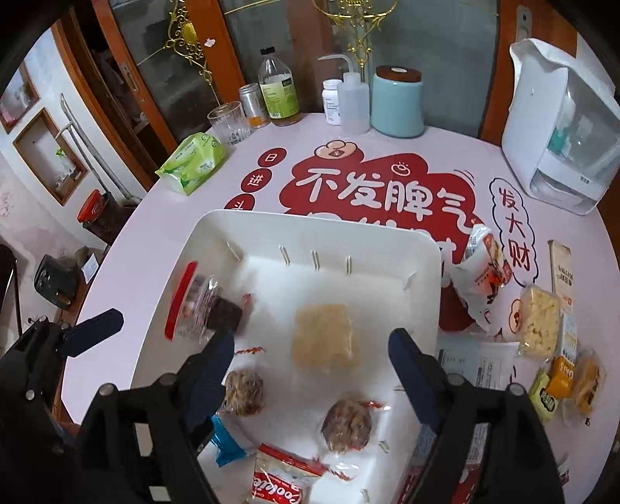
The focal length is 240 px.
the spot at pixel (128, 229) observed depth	40.4 cm
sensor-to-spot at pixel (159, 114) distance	63.2 cm
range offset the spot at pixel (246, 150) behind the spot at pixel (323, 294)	18.3 cm
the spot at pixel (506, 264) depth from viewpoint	20.9 cm
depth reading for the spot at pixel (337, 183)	35.2 cm
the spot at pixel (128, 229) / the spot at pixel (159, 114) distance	58.1 cm
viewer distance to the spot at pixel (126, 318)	29.6 cm
